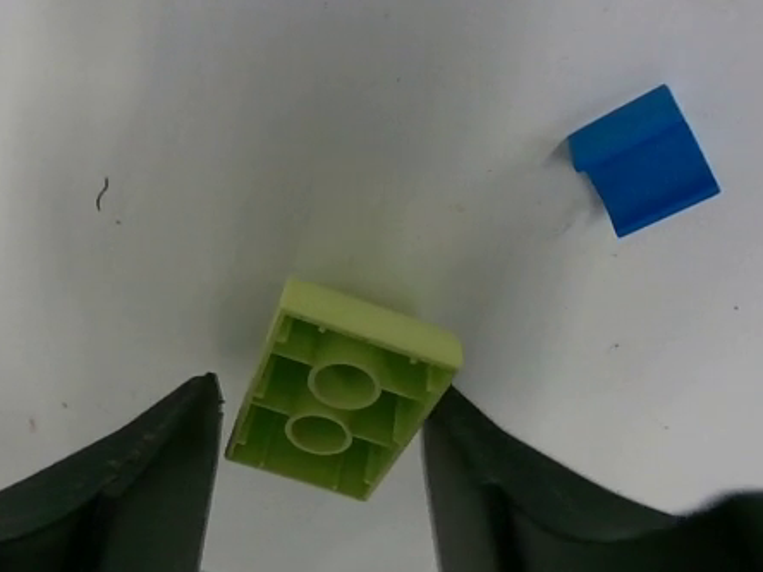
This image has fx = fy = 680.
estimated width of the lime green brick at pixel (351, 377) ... 1.2 inches
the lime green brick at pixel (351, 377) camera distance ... 4.9 inches
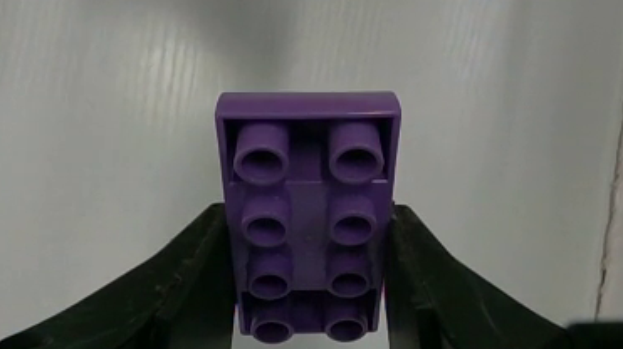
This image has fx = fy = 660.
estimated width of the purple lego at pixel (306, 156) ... 1.2 inches
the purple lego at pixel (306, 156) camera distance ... 4.7 inches
